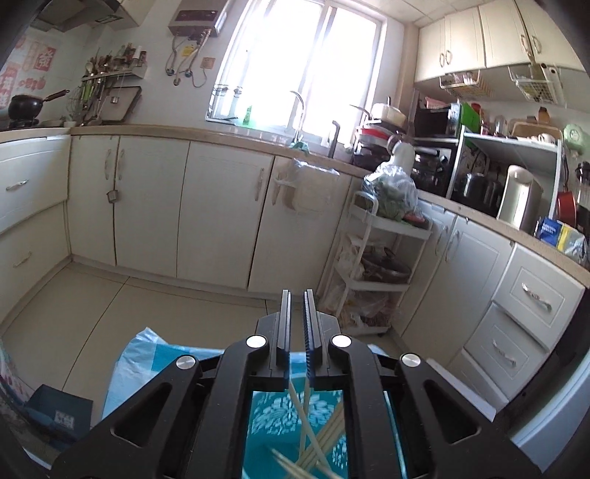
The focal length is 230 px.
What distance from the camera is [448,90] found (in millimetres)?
988

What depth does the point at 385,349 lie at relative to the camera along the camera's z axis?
96.9 centimetres

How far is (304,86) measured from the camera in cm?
132.8

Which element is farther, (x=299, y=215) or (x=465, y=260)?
(x=299, y=215)

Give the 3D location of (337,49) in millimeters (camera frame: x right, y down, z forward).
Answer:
(336, -1447, 1256)

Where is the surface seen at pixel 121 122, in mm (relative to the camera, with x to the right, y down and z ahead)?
(-1094, -743, 987)

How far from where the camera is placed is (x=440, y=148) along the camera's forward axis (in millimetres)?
1048

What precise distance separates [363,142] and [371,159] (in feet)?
0.41

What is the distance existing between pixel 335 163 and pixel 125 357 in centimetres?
99.0

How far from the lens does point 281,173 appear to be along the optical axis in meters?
0.91

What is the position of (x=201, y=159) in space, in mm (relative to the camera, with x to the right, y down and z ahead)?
(-382, -334, 855)

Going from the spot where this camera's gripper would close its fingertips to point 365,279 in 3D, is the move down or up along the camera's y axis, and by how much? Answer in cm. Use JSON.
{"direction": "down", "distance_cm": 13.8}

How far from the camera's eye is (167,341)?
2.446ft

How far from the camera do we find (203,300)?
1047 mm

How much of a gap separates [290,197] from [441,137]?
1018 millimetres

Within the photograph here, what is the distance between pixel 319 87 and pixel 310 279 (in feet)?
4.29

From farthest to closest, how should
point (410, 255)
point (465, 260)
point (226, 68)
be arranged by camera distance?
1. point (226, 68)
2. point (410, 255)
3. point (465, 260)

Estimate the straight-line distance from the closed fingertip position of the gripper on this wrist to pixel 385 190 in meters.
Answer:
0.81

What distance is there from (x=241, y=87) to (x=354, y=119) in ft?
2.77

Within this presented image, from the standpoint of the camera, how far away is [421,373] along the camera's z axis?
55 millimetres

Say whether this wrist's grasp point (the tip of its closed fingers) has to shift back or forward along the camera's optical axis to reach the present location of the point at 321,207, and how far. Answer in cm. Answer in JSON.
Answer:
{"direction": "forward", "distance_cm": 77.1}

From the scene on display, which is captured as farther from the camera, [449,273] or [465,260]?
[449,273]

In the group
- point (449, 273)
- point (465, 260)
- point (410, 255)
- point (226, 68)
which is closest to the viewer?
point (465, 260)

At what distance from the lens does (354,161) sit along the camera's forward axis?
4.553ft

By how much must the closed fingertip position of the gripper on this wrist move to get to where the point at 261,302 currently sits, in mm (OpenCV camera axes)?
(-167, 297, 1034)

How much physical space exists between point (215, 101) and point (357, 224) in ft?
3.89

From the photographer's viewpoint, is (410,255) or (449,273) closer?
(449,273)
